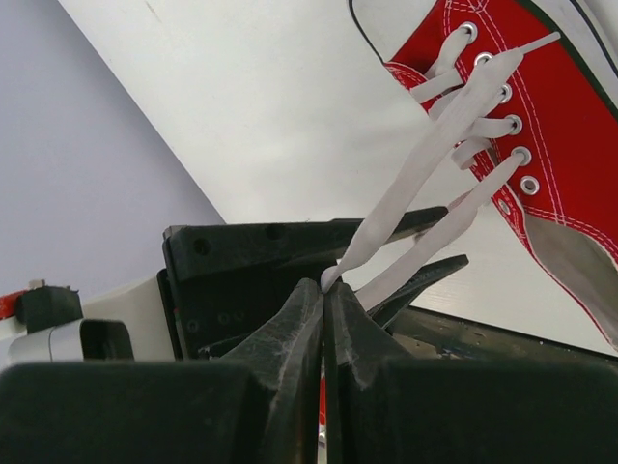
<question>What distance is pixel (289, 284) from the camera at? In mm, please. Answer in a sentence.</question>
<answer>Seen from the camera, pixel (289, 284) lies at a depth of 205 mm.</answer>
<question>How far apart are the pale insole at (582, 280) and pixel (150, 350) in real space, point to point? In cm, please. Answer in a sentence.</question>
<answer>The distance separating the pale insole at (582, 280) and pixel (150, 350) is roughly 21.7 cm.</answer>
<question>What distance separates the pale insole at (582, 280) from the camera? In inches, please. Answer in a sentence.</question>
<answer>The pale insole at (582, 280) is at a depth of 8.4 in.</answer>
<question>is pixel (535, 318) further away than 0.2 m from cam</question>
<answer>Yes</answer>
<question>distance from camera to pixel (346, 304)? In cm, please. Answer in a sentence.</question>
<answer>Pixel (346, 304) is at a depth of 10.8 cm.</answer>
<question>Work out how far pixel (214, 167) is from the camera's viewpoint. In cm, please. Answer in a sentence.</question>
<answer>Relative to the camera, pixel (214, 167) sits at a depth of 66.1 cm.</answer>
